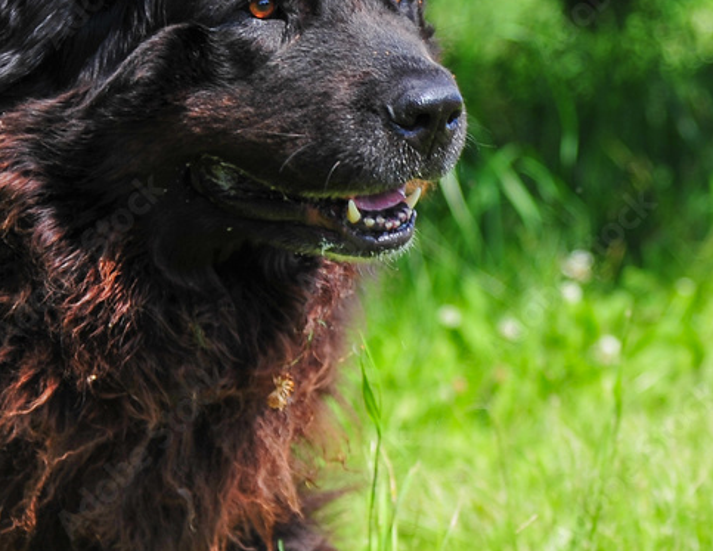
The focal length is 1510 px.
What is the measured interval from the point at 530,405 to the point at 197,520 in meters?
1.88

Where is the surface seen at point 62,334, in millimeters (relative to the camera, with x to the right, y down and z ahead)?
(-499, 100, 2541)

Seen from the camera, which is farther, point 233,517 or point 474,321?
point 474,321

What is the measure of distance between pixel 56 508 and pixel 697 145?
349 cm

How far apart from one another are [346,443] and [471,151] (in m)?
2.44

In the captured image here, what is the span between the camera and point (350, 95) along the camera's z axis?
102 inches

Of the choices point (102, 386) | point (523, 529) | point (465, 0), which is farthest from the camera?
point (465, 0)

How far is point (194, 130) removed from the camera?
2.58m

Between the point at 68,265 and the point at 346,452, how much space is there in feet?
2.56

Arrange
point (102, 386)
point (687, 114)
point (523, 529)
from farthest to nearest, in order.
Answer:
point (687, 114) > point (523, 529) > point (102, 386)

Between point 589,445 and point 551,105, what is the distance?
6.52 feet

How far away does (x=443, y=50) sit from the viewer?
331 cm

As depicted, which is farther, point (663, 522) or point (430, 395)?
point (430, 395)

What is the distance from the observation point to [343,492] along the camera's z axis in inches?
119

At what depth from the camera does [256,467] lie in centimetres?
272

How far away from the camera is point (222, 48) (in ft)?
8.55

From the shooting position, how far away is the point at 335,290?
286 centimetres

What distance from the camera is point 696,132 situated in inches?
218

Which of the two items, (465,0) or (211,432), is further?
(465,0)

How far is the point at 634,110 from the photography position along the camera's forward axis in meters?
5.61

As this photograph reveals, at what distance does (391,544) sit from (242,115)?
0.90m

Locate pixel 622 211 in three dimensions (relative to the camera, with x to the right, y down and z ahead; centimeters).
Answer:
(90, -21, 526)

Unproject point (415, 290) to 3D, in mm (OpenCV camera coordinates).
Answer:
(181, 47, 4739)
